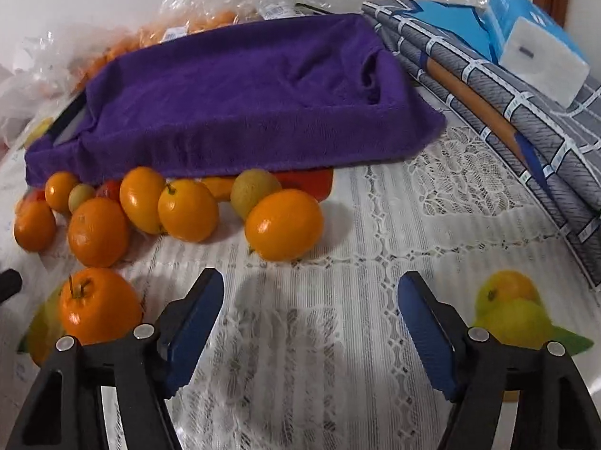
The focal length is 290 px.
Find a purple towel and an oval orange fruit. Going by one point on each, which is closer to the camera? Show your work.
Purple towel: pixel (289, 94), depth ≈ 22.5 cm
Oval orange fruit: pixel (284, 227), depth ≈ 12.4 cm
Compare the depths: 12.4 < 22.5
Closer: oval orange fruit
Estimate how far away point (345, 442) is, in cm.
8.0
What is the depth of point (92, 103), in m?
0.250
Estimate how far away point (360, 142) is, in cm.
16.1
